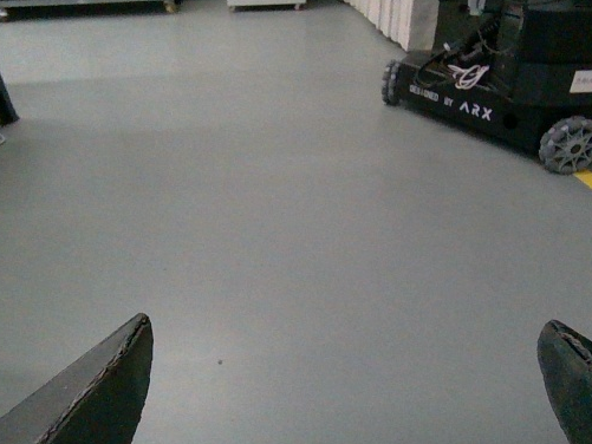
Between the surface at (547, 171) and the surface at (111, 420), the nearer to the camera turns out to be the surface at (111, 420).
Straight-line distance, the surface at (520, 54) to the surface at (111, 420): 1.264 metres.
Of the surface at (520, 54) and the surface at (88, 393), the camera is farther from the surface at (520, 54).
In the depth comparison of the surface at (509, 5) and the surface at (108, 409), the closer one is the surface at (108, 409).
Looking through the camera, the surface at (563, 333) is about 0.089 metres away.
